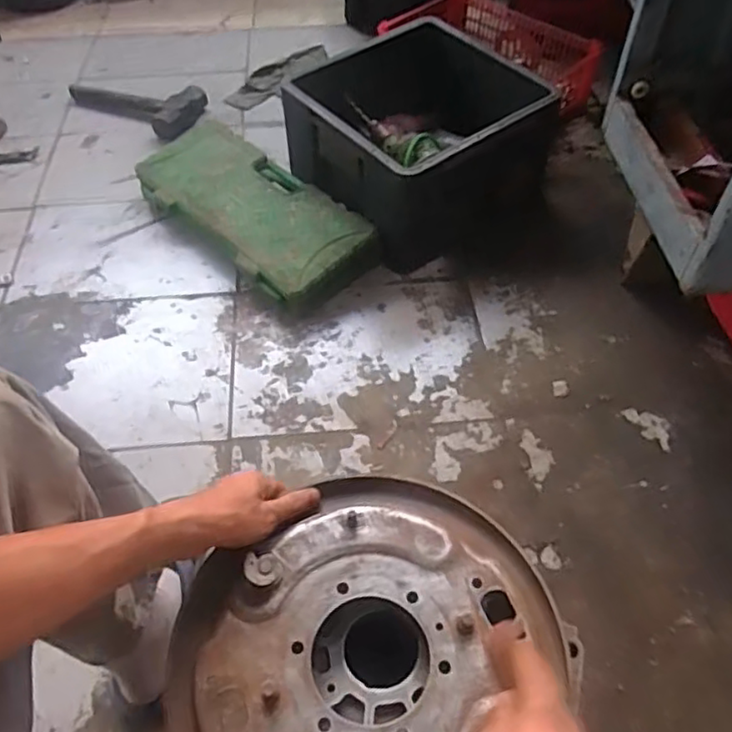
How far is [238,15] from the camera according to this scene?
1823mm

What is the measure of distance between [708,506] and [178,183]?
1016 millimetres

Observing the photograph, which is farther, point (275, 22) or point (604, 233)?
point (275, 22)

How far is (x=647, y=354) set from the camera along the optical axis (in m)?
1.039

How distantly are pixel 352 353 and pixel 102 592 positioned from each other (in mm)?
666

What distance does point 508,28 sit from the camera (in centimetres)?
151.7

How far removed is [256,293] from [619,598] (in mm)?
719

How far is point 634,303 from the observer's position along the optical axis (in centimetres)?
111.1

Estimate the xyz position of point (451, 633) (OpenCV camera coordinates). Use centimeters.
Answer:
(6.8, 21.1, 51.4)

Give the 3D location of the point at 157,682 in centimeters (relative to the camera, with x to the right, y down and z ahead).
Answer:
(-22.2, 33.8, 69.5)

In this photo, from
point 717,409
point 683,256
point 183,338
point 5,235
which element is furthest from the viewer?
point 5,235

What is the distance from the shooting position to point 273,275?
43.15 inches

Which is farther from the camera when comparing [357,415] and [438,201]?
[438,201]

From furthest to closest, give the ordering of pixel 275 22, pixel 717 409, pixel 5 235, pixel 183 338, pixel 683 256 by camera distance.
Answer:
pixel 275 22, pixel 5 235, pixel 183 338, pixel 717 409, pixel 683 256

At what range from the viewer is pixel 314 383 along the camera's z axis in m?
1.013

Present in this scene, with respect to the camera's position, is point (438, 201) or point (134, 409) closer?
point (134, 409)

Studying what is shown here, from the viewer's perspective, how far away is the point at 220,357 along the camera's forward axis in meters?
1.050

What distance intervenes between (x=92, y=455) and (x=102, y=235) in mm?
784

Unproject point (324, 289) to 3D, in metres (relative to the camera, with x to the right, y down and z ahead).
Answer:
(-0.070, -0.129, 1.097)

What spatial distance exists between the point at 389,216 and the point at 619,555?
624 mm

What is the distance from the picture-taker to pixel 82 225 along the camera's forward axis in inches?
48.97

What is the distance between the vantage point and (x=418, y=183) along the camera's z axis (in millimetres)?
1042

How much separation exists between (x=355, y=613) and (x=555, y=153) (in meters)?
1.125
